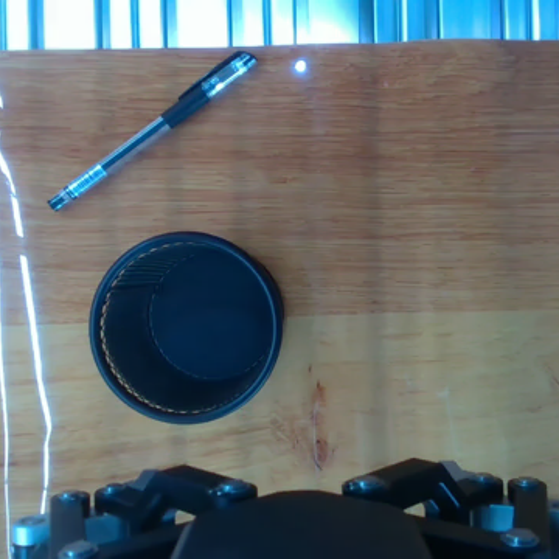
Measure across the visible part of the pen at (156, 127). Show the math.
Real span ≈ 14.7 cm
Edges: (53, 209), (250, 54)
Span in the image = √((250 - 53)² + (209 - 54)²) = 251 px
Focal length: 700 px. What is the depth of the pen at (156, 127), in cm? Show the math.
Distance from the camera = focal length · real span / span in the image = 700 · 14.7 / 251 = 41.0 cm
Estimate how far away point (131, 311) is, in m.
0.380
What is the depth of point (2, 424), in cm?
41.8
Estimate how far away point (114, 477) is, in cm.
41.9
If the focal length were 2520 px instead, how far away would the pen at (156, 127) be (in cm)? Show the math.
Distance from the camera = focal length · real span / span in the image = 2520 · 14.7 / 251 = 147.6 cm
